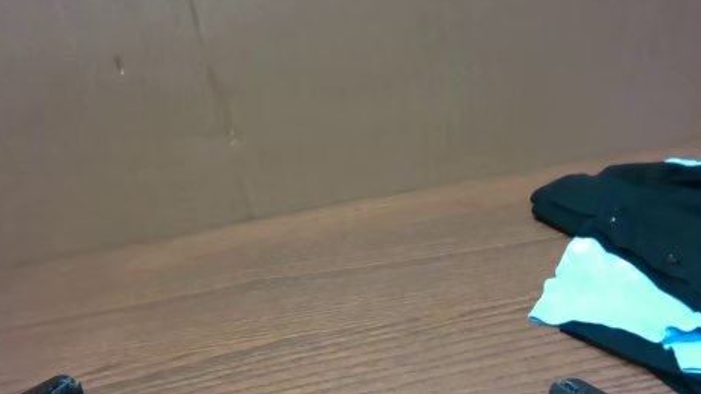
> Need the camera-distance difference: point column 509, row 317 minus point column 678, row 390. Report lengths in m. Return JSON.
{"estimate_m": 0.09}
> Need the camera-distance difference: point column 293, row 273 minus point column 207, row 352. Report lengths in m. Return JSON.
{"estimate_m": 0.10}
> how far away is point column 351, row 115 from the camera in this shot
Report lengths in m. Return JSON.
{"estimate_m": 0.60}
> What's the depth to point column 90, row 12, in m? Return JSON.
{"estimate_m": 0.53}
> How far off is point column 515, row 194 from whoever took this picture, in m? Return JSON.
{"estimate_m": 0.58}
